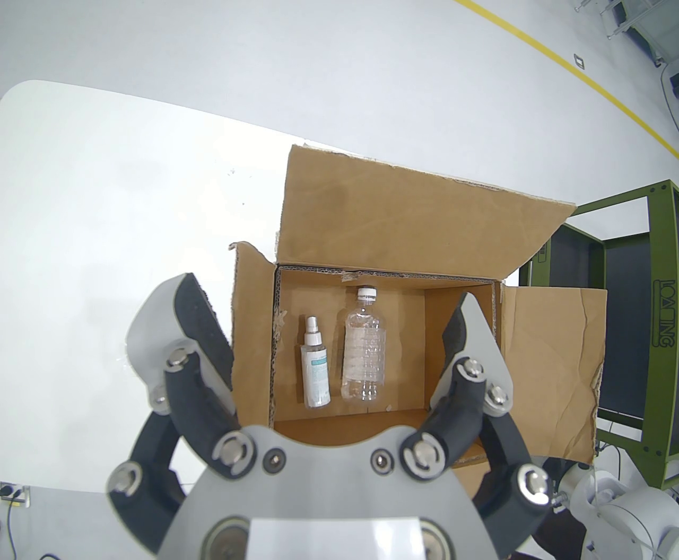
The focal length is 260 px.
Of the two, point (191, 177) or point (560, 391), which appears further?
point (191, 177)

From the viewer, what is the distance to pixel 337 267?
0.908 feet

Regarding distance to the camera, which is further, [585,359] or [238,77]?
[238,77]

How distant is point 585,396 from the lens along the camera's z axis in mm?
300

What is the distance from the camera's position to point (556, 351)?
1.032 feet

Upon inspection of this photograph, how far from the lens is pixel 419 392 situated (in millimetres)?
464

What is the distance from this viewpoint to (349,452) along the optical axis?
0.190ft

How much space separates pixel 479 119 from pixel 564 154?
78.7 centimetres

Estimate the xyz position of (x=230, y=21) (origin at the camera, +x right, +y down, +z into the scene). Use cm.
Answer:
(-43.1, -112.7, 101.0)

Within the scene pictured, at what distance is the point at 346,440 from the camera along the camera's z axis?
1.141 feet

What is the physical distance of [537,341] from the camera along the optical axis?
32.3 centimetres

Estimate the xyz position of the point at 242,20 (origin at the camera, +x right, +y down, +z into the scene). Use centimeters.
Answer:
(-38.6, -114.3, 102.5)

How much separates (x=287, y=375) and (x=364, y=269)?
0.23 meters

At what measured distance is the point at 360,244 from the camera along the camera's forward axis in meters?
0.25

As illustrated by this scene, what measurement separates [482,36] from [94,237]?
7.538ft

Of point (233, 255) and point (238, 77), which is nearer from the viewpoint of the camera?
point (233, 255)

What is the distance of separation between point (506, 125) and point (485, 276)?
5.624 ft

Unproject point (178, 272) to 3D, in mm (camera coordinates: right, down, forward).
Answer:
(-227, -15, 373)

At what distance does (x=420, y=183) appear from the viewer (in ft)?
0.66

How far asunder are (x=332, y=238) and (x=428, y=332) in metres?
0.32

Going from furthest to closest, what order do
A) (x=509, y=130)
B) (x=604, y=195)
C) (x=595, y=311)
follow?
(x=604, y=195) → (x=509, y=130) → (x=595, y=311)

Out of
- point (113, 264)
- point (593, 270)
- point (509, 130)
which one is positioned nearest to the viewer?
point (113, 264)

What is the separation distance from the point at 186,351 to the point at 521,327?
0.39 m
